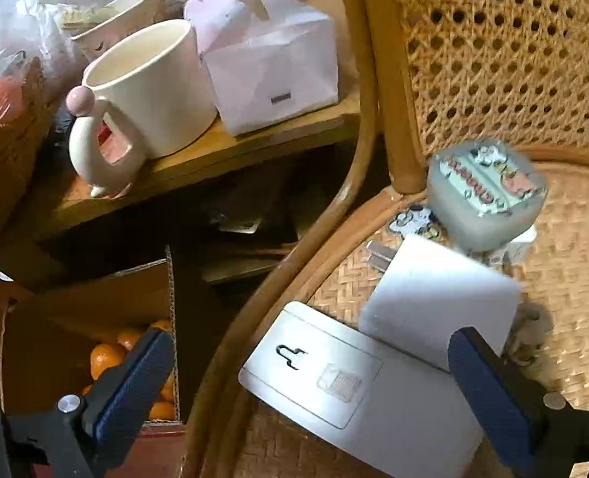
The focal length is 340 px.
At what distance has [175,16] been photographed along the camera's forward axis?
36.8cm

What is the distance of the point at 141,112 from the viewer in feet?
0.708

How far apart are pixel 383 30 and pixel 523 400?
0.161 meters

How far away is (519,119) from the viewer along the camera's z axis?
173 millimetres

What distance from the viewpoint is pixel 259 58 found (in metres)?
0.198

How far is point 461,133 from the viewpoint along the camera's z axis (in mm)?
182

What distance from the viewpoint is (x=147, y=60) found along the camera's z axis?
238mm

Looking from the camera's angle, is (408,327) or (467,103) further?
(467,103)

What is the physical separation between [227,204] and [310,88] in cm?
24.1

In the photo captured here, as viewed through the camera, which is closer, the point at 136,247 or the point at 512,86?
the point at 512,86

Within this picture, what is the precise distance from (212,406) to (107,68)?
267 millimetres

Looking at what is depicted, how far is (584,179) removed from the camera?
0.187 metres

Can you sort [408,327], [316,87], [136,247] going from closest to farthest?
[408,327]
[316,87]
[136,247]

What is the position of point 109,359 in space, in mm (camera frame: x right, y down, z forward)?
(-315, 205, 484)

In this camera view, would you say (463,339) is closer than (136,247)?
Yes

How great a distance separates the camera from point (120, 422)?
2.70 inches

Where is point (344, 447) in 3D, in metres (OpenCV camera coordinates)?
(0.019, 0.084, 0.116)

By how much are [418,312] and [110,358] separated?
53.7cm

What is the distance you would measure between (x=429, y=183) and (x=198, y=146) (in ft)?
0.592

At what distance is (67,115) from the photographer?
288 mm

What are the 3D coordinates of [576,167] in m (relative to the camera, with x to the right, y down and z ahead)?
(0.224, -0.057, 0.194)

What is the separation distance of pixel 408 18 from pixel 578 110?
14.6 centimetres

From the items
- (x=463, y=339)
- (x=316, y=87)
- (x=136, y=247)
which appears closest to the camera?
(x=463, y=339)
